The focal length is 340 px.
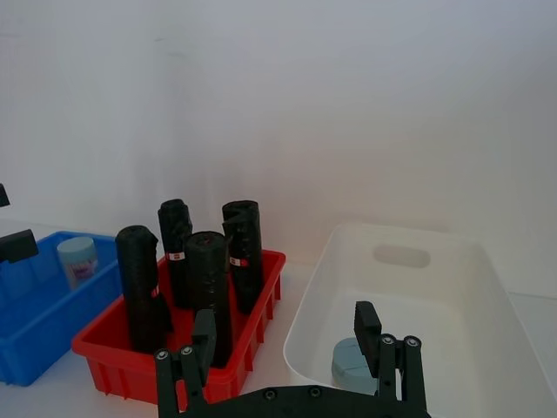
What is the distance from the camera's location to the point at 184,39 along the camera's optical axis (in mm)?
531

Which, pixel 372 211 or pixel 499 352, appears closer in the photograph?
pixel 499 352

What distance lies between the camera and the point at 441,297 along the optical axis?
478mm

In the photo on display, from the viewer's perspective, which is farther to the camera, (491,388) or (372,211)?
(372,211)

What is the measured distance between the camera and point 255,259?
454 millimetres

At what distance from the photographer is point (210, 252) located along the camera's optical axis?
337 millimetres

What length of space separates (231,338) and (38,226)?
0.608 m

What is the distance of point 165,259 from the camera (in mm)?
490

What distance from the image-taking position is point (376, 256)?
50.1 cm

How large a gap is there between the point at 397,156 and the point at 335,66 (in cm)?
15.6

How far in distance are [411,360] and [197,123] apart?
1.706 ft

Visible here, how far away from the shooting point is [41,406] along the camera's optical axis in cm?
35.8

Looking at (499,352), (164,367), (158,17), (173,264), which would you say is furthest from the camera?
(158,17)

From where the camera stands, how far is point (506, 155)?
0.456 metres

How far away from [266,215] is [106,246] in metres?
0.270

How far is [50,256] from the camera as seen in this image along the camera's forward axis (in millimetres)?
563

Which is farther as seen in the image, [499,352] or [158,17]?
[158,17]

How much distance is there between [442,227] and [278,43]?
368mm

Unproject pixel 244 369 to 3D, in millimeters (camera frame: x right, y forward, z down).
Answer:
(-36, 378, 177)

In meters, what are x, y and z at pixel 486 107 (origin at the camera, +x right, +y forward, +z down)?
(0.273, 0.443, -0.133)

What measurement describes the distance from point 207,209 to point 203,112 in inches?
6.83

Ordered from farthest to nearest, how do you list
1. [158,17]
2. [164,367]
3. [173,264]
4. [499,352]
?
[158,17] → [173,264] → [499,352] → [164,367]

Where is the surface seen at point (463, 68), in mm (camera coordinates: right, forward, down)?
(238, 434, -181)
